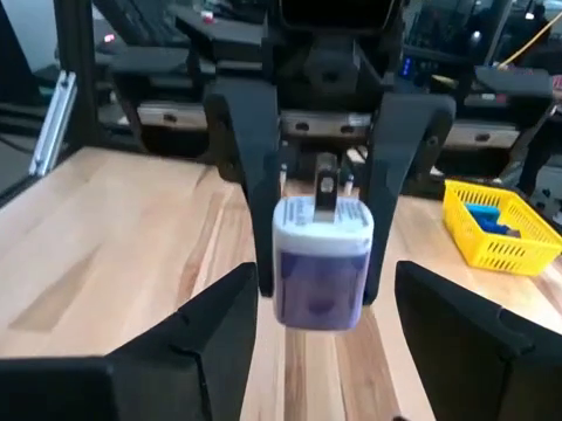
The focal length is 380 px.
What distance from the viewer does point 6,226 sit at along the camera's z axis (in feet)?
1.378

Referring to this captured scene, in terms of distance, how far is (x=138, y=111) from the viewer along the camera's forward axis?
7.14 inches

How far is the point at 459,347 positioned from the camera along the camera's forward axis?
7.1 cm

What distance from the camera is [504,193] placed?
0.593 m

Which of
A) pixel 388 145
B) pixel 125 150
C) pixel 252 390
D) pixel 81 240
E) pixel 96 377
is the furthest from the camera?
pixel 125 150

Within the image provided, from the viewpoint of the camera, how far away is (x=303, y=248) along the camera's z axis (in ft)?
0.361

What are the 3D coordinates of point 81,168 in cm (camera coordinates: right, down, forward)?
(-29.7, -6.2, 57.3)

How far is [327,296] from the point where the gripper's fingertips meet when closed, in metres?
0.012

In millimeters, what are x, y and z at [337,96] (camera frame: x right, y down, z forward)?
(26, -51, 168)

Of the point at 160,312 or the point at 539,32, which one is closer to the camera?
the point at 160,312

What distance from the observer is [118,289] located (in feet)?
1.176

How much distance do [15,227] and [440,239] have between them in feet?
1.765

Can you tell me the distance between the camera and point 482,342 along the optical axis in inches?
2.53

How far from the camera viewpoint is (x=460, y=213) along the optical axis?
522mm

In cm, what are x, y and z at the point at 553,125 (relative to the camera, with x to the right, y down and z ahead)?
(217.3, -67.8, 290.6)

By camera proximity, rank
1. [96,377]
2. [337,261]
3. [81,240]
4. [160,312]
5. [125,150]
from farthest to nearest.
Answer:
[125,150] > [81,240] > [160,312] > [337,261] > [96,377]

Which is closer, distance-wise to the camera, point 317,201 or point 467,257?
point 317,201

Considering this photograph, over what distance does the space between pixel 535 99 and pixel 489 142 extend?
0.082ft

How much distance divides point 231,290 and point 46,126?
1.909 feet

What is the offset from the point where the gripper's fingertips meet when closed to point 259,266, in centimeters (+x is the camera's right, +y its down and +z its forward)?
(-2.3, 0.1, 2.7)

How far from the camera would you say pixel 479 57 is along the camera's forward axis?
3.340 metres

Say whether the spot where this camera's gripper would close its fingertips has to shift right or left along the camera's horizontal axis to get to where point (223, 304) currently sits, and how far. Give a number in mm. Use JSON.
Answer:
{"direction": "left", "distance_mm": 27}

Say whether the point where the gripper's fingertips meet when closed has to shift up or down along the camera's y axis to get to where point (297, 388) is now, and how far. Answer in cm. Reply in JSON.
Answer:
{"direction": "down", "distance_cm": 11.9}

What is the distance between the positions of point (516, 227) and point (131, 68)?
0.566 m

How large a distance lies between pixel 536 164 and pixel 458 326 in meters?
3.750

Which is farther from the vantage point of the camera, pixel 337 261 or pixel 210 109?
pixel 210 109

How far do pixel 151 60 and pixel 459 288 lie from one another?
155 mm
